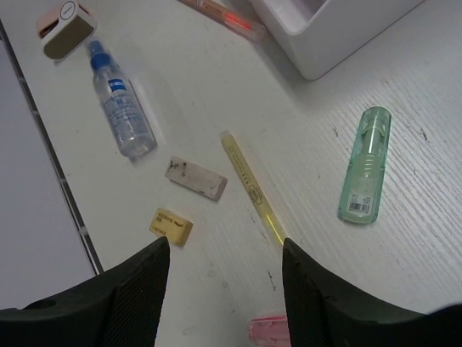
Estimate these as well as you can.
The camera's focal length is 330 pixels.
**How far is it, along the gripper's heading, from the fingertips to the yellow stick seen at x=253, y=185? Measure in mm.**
The yellow stick seen at x=253, y=185 is 102 mm ahead.

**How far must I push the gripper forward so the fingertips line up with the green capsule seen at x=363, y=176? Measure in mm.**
Roughly 85 mm ahead of the tips.

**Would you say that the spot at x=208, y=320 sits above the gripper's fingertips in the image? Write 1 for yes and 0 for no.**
0.

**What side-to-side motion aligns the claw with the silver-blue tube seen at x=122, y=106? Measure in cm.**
Just about 10.0 cm to the left.

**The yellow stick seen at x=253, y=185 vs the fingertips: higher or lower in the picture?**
The yellow stick seen at x=253, y=185 is higher in the picture.

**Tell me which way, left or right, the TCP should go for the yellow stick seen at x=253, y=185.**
right

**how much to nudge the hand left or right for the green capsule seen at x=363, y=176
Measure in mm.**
Roughly 94 mm to the right for the green capsule seen at x=363, y=176.

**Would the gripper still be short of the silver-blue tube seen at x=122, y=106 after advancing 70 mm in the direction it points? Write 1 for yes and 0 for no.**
1

